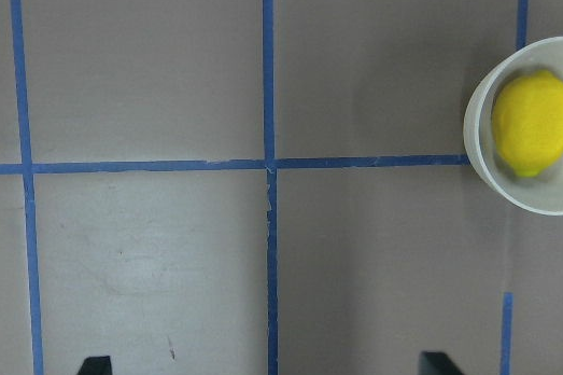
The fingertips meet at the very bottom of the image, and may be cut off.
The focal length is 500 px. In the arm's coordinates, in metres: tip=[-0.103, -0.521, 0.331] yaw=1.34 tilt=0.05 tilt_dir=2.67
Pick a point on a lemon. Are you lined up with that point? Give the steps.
Lemon: pixel (528, 119)
Going straight down, the gripper lands at: (234, 220)
Error right in the image: about 0.261 m
Error up in the image: about 0.092 m
Image right, in the arm's axes = (cos(yaw), sin(yaw)) = (cos(1.34), sin(1.34)) = (0.229, 0.973)
Image up, in the arm's axes = (-sin(yaw), cos(yaw)) = (-0.973, 0.229)
Move = error right * image right + error up * image up = 0.261 * (0.229, 0.973) + 0.092 * (-0.973, 0.229) = (-0.030, 0.275) m
Goal = tip + move = (-0.103, -0.521) + (-0.030, 0.275) = (-0.133, -0.246) m
Length of the move = sqrt((-0.030)^2 + 0.275^2) = 0.277 m
Lined up (within 0.02 m)? 0.277 >= 0.02, so no
